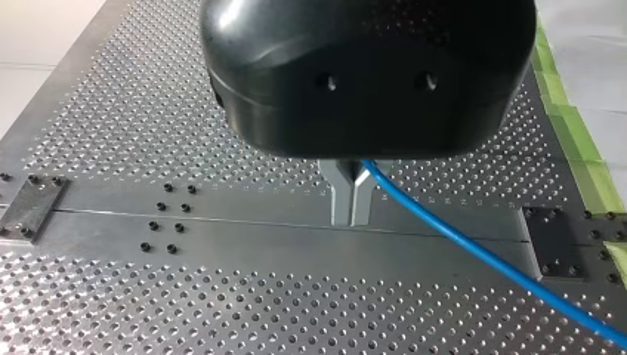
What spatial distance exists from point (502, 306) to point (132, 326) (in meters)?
0.384

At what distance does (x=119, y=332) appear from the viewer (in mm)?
451

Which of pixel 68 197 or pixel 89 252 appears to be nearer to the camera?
pixel 89 252

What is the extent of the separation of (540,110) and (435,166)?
220 mm

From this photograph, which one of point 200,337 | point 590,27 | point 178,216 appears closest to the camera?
point 200,337

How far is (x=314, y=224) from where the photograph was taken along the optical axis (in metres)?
0.544

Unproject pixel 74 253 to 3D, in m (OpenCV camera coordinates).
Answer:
(-0.275, 0.070, 0.510)

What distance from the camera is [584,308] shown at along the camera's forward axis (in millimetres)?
483

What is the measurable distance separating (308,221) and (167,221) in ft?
0.554

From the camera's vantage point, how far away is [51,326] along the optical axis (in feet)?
1.488

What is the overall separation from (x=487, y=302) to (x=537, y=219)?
0.457 feet

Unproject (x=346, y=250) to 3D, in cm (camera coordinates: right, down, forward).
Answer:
(3.3, 6.9, 52.0)

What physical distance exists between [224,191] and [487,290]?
334mm

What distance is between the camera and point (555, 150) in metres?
0.638

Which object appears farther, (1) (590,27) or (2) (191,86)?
(1) (590,27)

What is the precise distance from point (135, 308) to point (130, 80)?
1.330 feet

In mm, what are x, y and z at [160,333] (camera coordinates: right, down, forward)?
(-158, 142, 451)

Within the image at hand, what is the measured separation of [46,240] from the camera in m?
0.520

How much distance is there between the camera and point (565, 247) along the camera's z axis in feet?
1.728

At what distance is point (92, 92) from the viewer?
69.7cm

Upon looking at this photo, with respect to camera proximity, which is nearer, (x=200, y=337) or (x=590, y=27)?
(x=200, y=337)

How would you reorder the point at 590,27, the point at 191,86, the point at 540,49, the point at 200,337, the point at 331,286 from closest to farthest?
1. the point at 200,337
2. the point at 331,286
3. the point at 191,86
4. the point at 540,49
5. the point at 590,27

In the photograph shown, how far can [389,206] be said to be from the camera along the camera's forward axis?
0.564 metres
